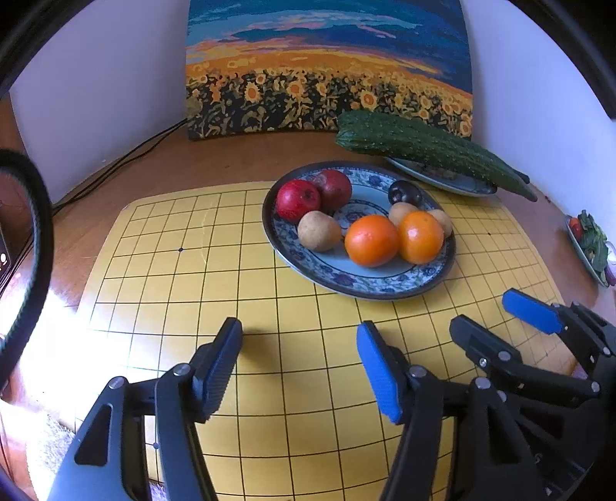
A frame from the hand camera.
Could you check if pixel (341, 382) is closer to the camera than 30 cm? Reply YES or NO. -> YES
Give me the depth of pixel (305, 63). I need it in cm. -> 25.0 cm
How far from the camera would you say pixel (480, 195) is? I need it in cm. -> 18.3 cm
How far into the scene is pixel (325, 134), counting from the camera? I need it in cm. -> 30.7 cm
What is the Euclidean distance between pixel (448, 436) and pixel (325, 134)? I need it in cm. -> 36.4 cm
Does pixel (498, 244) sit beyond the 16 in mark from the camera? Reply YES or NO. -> NO
